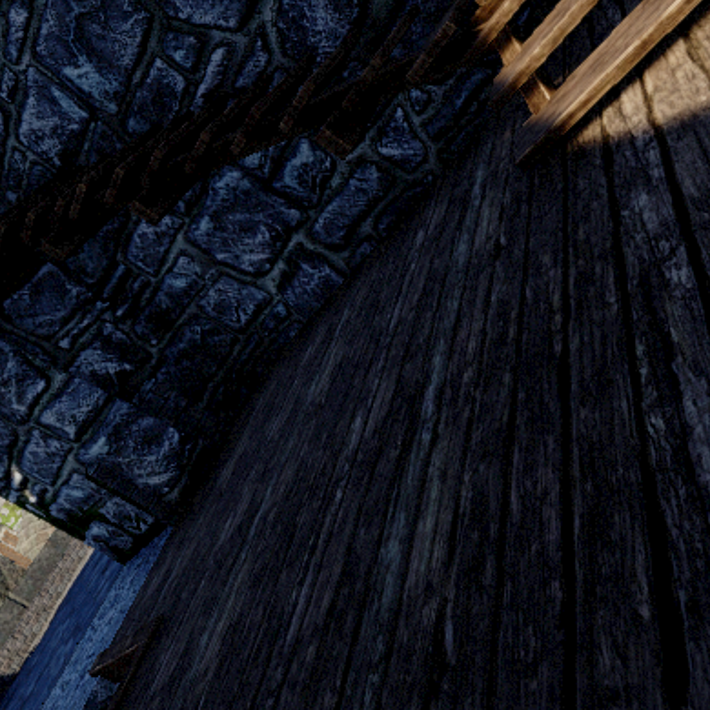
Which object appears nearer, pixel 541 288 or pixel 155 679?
pixel 541 288

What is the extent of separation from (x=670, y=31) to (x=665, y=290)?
1.16m

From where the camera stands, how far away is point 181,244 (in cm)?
542

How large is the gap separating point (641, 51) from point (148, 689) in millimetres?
3606

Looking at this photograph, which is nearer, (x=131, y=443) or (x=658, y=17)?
(x=658, y=17)

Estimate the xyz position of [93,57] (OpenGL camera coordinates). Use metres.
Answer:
(-2.04, 2.33, -4.23)

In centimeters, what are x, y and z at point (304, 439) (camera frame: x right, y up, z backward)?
(-27, -43, -326)

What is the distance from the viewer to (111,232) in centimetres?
555

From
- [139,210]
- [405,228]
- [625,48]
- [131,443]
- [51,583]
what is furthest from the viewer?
[51,583]

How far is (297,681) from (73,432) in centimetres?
402

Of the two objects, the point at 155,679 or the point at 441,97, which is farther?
the point at 441,97

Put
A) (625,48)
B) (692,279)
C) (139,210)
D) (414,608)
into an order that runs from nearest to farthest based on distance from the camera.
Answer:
(692,279) → (414,608) → (625,48) → (139,210)

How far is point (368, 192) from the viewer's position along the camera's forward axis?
446 cm

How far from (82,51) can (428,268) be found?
3.35 meters

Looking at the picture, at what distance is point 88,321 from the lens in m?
5.84

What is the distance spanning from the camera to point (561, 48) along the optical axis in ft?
10.6

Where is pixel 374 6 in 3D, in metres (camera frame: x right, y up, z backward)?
(0.12, 2.24, -3.45)

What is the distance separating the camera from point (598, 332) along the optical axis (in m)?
1.44

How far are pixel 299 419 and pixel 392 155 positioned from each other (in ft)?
6.69

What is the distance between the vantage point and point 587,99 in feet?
6.79

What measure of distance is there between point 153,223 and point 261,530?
6.91ft

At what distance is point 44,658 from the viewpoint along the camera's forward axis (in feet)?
31.6

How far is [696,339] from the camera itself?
45.1 inches
